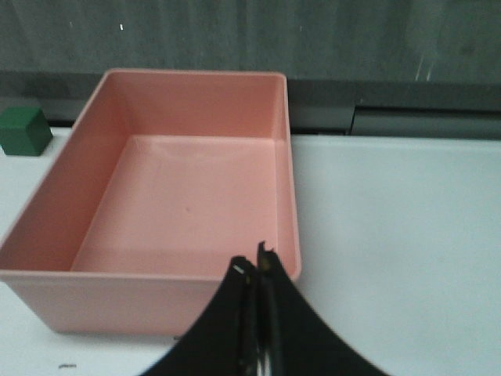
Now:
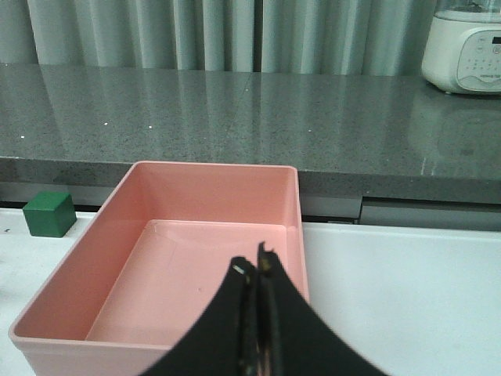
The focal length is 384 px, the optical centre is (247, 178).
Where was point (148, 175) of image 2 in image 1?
[123, 86]
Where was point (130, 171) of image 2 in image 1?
[102, 83]
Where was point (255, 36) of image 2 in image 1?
out of view
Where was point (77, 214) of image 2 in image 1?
[52, 130]
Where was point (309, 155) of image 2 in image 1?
[300, 59]
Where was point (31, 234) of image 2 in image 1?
[6, 153]
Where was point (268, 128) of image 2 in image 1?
[255, 27]
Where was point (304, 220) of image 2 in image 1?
[293, 133]
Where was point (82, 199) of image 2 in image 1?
[56, 113]
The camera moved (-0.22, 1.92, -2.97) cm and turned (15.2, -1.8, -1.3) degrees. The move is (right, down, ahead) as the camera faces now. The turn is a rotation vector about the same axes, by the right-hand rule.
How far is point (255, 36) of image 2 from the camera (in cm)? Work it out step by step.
In image 1: out of view, so can't triangulate
Estimated depth ≈ 111.0 cm
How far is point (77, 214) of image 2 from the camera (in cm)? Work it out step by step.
In image 1: (52, 130)
Lens distortion: small
With the camera's turn undone = (52, 130) rotated by (-15.2, 1.8, 1.3) degrees = (67, 228)
Parallax in y = 228 − 214 = 14 px
Pixels from centre = 228 − 178 = 50 px
Depth = (focal length × move down − pixels from centre × move ahead) / parallax = (384 × 1.92 − 50 × (-2.97)) / 14 = (737.28 − (-148.5)) / 14 = 885.78 / 14 = 63.3 cm
